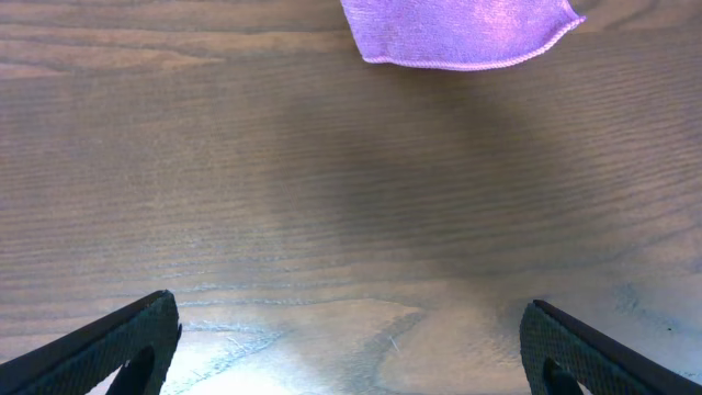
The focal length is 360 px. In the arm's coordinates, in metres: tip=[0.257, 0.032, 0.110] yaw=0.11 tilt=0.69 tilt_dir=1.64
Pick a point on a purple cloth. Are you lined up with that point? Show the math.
Purple cloth: pixel (452, 34)
Spot straight below the gripper: (341, 307)
Error right in the picture ≈ 0.071 m
Error up in the picture ≈ 0.174 m
Picture right, in the arm's axes = (cos(yaw), sin(yaw)) = (cos(0.11), sin(0.11)) = (0.994, 0.110)
Picture up, in the arm's axes = (-sin(yaw), cos(yaw)) = (-0.110, 0.994)
Move = error right × picture right + error up × picture up = 0.071 × (0.994, 0.110) + 0.174 × (-0.110, 0.994) = (0.051, 0.181) m
Goal = tip + move = (0.257, 0.032) + (0.051, 0.181) = (0.308, 0.213) m
Length of the move = √(0.051² + 0.181²) = 0.188 m
Lined up (within 0.02 m)? 0.188 ≥ 0.02, so no
